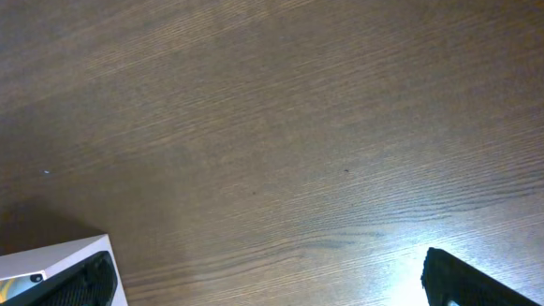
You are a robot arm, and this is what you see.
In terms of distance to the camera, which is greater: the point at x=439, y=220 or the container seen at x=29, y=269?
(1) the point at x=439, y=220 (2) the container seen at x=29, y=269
(1)
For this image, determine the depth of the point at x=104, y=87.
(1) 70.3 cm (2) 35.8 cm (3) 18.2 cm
(2)
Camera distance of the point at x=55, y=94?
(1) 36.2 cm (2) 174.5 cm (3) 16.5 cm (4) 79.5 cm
(1)
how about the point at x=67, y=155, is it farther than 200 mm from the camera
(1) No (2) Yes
(2)
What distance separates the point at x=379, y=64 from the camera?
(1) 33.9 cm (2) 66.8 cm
(1)
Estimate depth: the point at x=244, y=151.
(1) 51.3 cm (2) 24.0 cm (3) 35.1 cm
(3)
